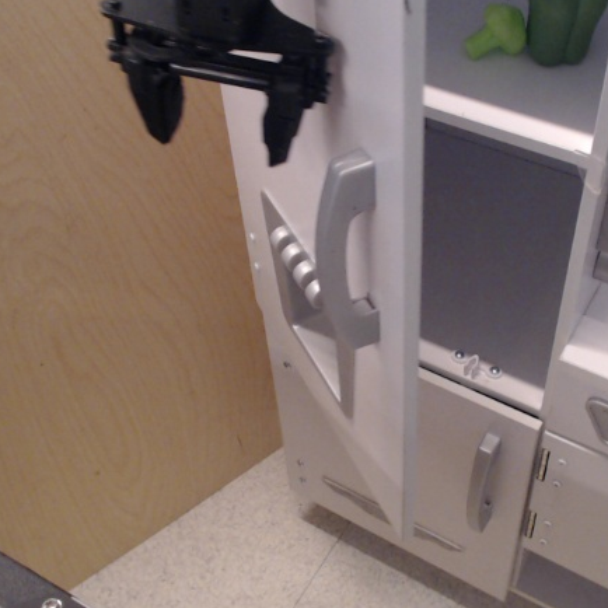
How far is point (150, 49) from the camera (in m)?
0.380
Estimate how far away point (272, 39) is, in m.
0.365
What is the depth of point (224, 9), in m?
0.349
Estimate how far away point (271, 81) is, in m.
0.376
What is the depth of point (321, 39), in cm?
36.8
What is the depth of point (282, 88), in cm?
37.1
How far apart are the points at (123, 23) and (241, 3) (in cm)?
6.3
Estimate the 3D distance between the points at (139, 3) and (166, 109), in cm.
5.1
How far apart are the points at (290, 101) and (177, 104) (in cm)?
7.4
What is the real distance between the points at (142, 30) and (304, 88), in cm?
7.7
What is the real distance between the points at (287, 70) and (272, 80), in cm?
0.9
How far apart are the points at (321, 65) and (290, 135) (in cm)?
3.7
